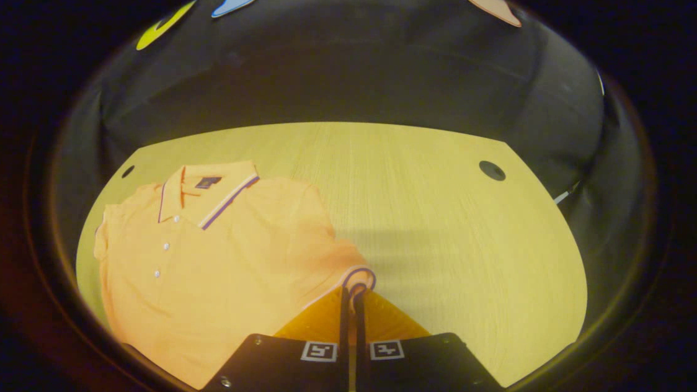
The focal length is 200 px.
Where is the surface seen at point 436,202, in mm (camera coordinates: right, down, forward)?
(103, 8, 217)

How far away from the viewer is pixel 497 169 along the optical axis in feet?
0.881

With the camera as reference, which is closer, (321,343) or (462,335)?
(321,343)

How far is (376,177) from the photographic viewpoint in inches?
9.98

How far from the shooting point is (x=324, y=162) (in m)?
0.281

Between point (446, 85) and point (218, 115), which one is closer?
point (446, 85)

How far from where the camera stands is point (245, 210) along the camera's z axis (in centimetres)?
21.0

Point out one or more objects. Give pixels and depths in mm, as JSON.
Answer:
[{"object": "orange polo shirt", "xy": [214, 268], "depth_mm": 150}, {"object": "wooden table", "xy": [449, 224], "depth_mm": 192}]

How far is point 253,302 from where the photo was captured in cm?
13.3

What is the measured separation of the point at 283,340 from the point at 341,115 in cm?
41.8

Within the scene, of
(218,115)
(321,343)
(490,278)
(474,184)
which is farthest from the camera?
(218,115)

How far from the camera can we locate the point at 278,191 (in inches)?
9.35

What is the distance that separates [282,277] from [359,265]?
0.070 m

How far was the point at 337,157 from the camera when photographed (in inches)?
11.37

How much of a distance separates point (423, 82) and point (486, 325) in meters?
0.417

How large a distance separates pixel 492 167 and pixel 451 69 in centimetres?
22.0

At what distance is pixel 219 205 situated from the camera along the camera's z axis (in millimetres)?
211

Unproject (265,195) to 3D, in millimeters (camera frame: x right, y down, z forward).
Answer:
(-104, -2, 232)
